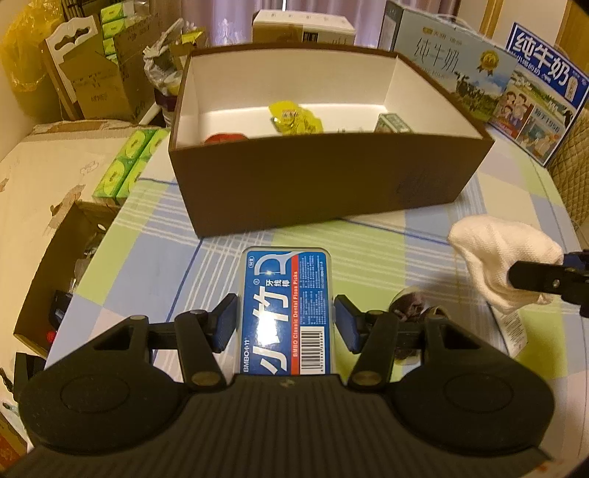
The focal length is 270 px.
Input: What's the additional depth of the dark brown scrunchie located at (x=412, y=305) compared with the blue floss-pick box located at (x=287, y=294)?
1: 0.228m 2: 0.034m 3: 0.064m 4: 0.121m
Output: 3
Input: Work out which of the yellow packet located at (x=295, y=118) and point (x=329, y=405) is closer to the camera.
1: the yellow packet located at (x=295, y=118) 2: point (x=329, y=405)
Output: 2
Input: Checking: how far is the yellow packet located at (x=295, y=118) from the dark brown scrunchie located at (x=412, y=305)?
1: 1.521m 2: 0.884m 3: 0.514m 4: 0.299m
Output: 4
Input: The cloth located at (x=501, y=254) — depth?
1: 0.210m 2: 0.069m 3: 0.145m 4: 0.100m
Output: 3
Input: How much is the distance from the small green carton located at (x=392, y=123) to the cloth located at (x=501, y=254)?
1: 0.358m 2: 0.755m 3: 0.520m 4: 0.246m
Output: 4
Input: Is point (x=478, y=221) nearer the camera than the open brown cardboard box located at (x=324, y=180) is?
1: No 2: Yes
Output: 2
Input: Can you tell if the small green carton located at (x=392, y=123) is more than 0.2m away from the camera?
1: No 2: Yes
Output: 2
